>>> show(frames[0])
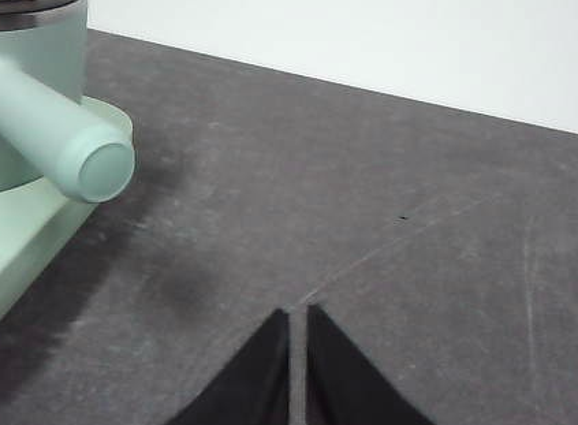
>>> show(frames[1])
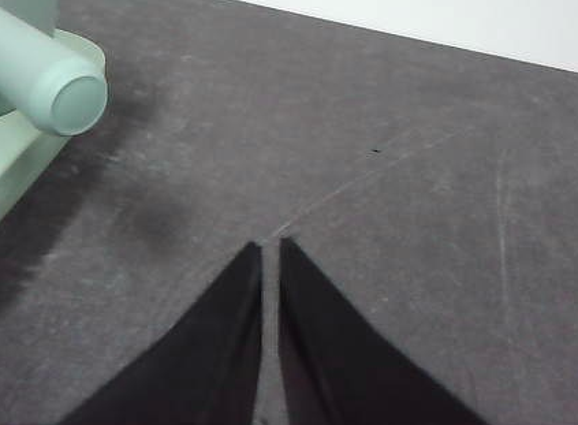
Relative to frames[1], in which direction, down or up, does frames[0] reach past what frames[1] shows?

Up.

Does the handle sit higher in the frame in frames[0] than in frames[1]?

No.

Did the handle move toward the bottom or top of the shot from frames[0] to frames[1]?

Top.

